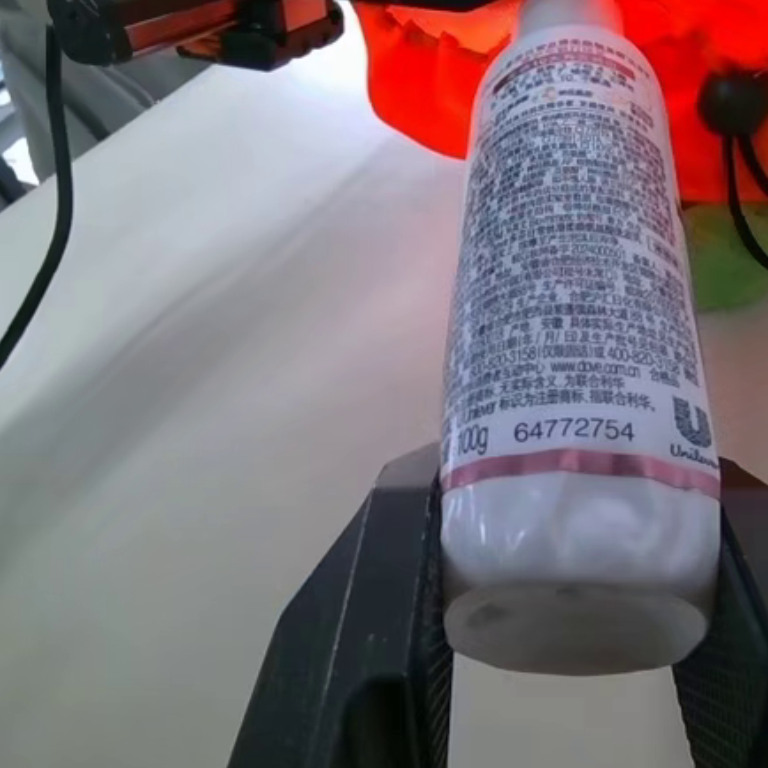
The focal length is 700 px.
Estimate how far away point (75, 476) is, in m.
0.24
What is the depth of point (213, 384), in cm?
24.5
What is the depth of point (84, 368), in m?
0.29
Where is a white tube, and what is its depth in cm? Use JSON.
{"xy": [579, 475], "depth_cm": 6.3}
